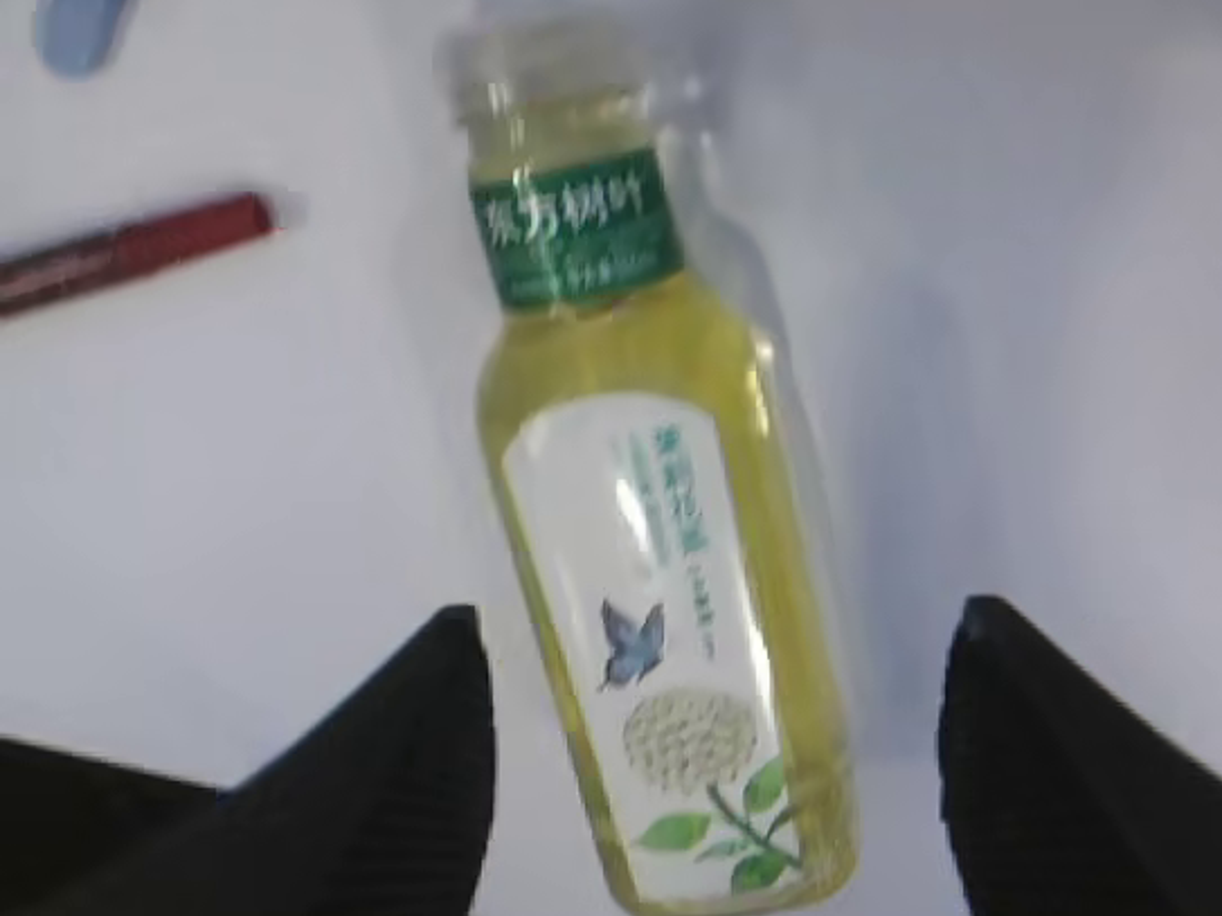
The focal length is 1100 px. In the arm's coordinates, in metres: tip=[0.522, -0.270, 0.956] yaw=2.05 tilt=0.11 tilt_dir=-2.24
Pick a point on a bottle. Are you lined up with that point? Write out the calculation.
Bottle: pixel (649, 487)
Spot straight below the gripper: (726, 351)
Gap right in the picture ~ -0.015 m
Gap up in the picture ~ -0.024 m
Picture right, in the arm's axes = (cos(yaw), sin(yaw)) = (cos(2.05), sin(2.05)) = (-0.461, 0.887)
Picture up, in the arm's axes = (-sin(yaw), cos(yaw)) = (-0.887, -0.461)
Move = gap right * picture right + gap up * picture up = -0.015 * (-0.461, 0.887) + (-0.024) * (-0.887, -0.461) = (0.028, -0.002) m
New position = tip + move = (0.522, -0.270) + (0.028, -0.002) = (0.550, -0.272) m
Distance to move = sqrt(0.028**2 + (-0.002)**2) = 0.028 m
Lined up (within 0.02 m)? 0.028 >= 0.02, so no
